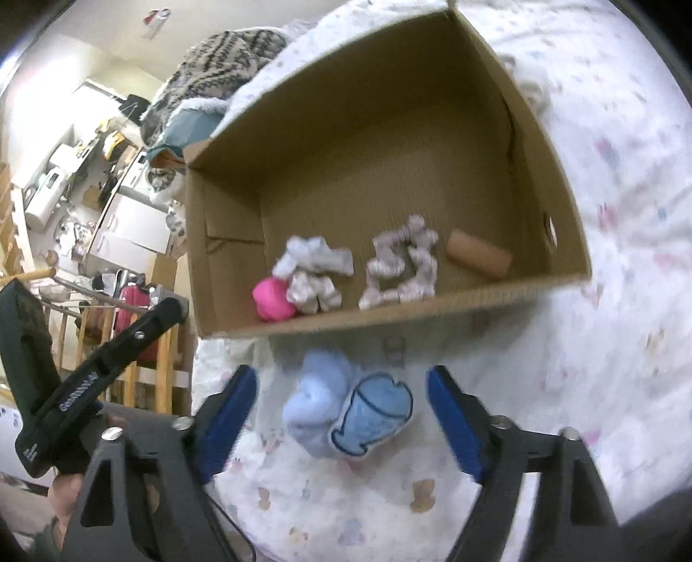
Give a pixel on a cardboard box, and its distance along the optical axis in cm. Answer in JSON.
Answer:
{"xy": [389, 143], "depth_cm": 21.6}

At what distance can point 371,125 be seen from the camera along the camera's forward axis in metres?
0.223

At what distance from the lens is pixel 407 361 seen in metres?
0.197

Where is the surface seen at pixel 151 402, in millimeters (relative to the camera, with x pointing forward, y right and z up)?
(1314, -1263, -673)

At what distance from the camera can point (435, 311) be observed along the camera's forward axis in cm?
11.6

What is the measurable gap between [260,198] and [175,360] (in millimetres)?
1542

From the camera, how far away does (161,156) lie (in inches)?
16.60

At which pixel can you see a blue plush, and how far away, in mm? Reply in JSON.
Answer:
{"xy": [316, 402], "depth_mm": 157}

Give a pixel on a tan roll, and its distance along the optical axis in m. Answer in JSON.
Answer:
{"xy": [478, 258], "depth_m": 0.178}

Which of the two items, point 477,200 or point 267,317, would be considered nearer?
point 477,200

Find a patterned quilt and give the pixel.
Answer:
(606, 346)

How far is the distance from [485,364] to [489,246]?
86 millimetres

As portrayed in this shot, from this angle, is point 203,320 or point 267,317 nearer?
point 203,320

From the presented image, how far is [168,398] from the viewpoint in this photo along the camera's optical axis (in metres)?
1.172

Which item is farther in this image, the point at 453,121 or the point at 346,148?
the point at 346,148

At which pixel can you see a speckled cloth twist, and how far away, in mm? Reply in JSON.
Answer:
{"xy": [402, 268], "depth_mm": 192}

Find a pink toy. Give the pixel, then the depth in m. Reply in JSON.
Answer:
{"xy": [273, 298], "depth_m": 0.250}

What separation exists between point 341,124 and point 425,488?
31.8 centimetres

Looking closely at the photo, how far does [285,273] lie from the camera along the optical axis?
9.42 inches

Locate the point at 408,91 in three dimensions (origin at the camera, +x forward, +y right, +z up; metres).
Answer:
(0.172, 0.056, 0.180)

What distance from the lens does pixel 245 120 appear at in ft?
0.591

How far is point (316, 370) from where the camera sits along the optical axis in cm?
17.8

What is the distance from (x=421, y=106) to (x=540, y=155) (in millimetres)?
153
